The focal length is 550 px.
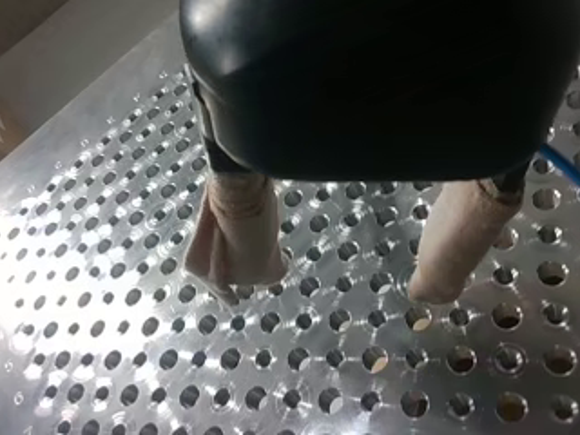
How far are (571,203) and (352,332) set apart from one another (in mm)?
86

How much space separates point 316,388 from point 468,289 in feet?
0.20

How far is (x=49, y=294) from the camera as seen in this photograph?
0.887 ft

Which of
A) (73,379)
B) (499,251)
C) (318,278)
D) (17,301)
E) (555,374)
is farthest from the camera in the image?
(17,301)

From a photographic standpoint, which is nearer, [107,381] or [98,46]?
[107,381]

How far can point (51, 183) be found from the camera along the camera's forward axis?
0.32 m

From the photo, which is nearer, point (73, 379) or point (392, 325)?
point (392, 325)

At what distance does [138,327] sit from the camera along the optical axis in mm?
235

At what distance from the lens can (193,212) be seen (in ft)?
0.85

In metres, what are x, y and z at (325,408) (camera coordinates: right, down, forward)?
(0.012, 0.063, 0.179)

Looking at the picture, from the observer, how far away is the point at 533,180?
190 mm

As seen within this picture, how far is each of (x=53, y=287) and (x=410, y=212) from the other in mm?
176

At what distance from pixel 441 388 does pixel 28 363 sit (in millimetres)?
184

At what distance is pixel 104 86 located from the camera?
0.35m

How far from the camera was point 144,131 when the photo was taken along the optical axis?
311mm

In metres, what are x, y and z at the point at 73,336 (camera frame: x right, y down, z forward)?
(-0.095, 0.053, 0.248)

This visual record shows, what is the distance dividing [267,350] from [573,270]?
4.24 inches

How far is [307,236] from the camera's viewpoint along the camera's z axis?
221 millimetres

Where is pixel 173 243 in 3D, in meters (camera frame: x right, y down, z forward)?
(-0.053, 0.012, 0.253)

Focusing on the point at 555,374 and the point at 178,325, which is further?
the point at 178,325

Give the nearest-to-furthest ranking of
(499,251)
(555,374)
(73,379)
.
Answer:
1. (555,374)
2. (499,251)
3. (73,379)

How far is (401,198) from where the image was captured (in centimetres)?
21.1

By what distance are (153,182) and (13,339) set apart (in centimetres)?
9.8
